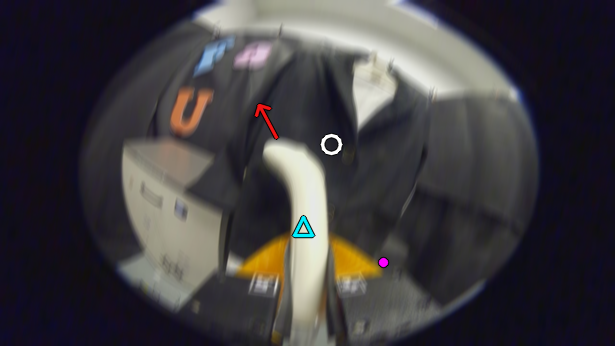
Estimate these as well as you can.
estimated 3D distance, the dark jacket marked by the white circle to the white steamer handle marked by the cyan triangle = 0.182 m.
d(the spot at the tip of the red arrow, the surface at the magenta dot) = 1.113 m.
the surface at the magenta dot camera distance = 0.767 m.
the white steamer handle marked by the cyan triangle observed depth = 0.110 m.
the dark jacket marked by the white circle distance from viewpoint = 0.255 m.
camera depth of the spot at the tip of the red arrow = 0.266 m.
